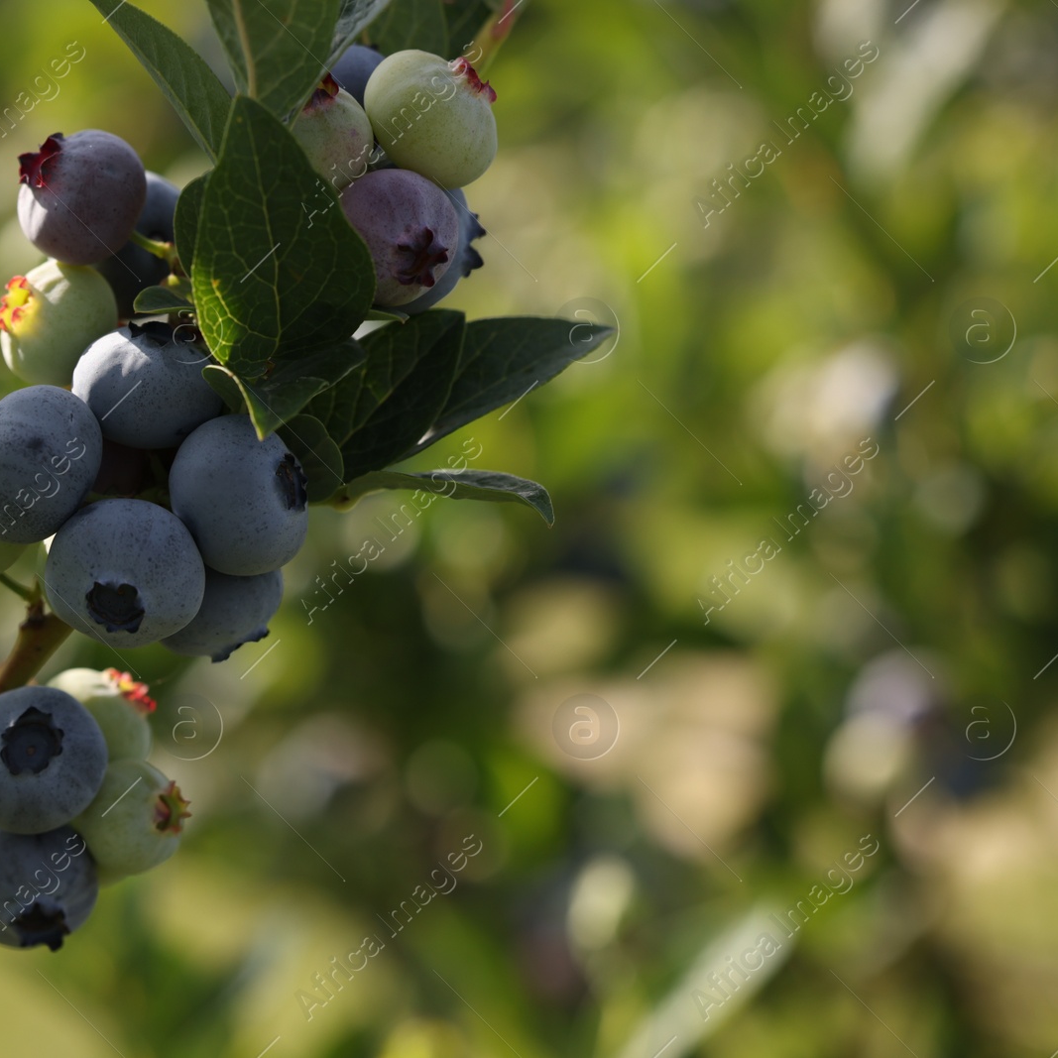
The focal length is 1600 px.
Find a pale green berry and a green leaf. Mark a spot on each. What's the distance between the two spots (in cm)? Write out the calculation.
Pale green berry: at (432, 116), depth ≈ 16.3 cm
Green leaf: at (276, 269), depth ≈ 15.2 cm
Gap across the image ≈ 2.3 cm
Depth gap = 16.3 - 15.2 = 1.1 cm
Distance = √(gap across the image² + depth gap²) = √(2.3² + 1.1²) = 2.5 cm
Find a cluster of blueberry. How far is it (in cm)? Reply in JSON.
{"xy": [152, 471], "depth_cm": 17.0}
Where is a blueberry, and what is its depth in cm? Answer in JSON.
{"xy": [125, 573], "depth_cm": 15.1}
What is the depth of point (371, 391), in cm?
16.9
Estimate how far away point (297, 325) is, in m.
0.16
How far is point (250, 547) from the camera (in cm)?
15.6
